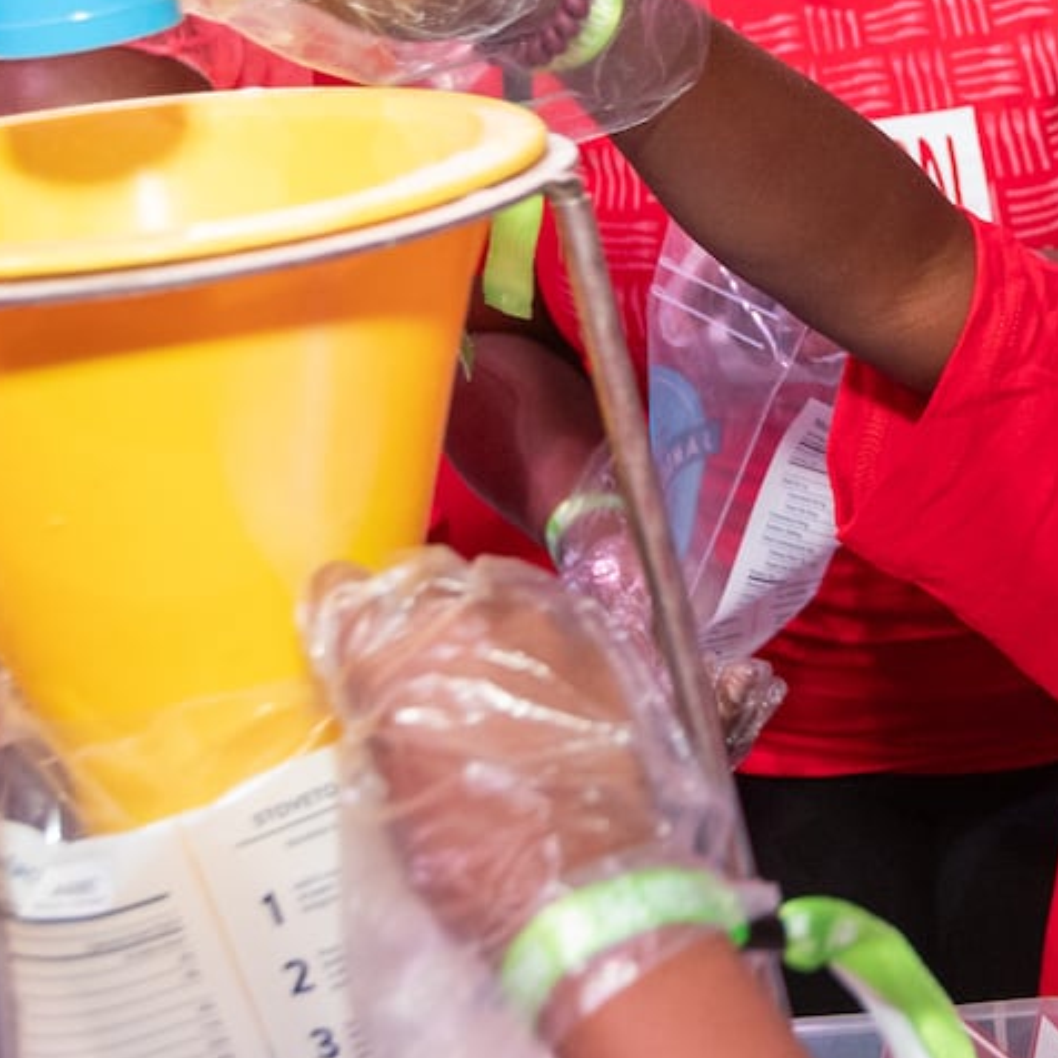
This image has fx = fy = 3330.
I need the width of the green wristband at column 610, row 927.
It's about 0.017 metres across.
How far from the camera would you say the green wristband at column 610, row 927 is?
Roughly 0.830 metres.
How far is the yellow funnel at column 152, row 385 from the green wristband at column 610, row 927?
It's about 0.181 metres.
